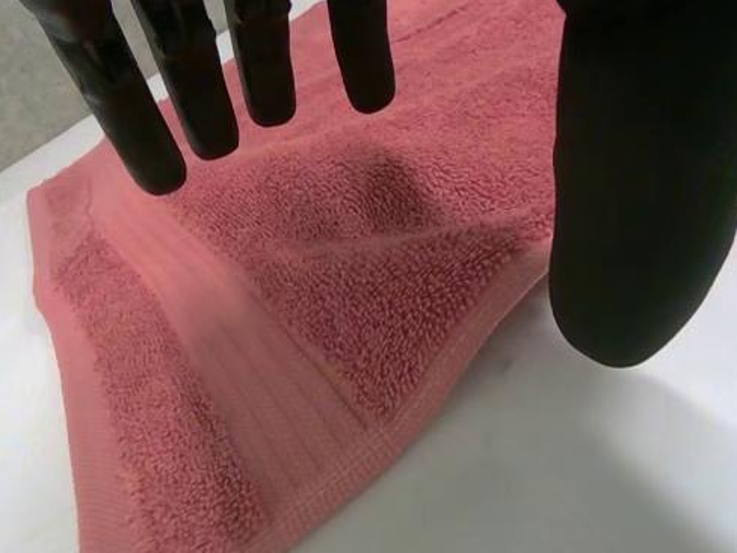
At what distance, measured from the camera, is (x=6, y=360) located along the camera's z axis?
258mm

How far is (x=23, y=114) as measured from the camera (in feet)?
1.919

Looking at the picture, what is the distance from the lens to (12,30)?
553 millimetres

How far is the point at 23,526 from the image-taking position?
0.593 feet

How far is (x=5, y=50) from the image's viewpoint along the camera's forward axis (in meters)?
0.557

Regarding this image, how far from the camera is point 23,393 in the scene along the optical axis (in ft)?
0.758

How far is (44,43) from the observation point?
0.568 meters

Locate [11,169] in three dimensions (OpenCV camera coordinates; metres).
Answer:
(-0.354, -0.106, 0.577)

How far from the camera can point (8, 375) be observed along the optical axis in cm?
24.7

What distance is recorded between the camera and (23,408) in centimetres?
22.4
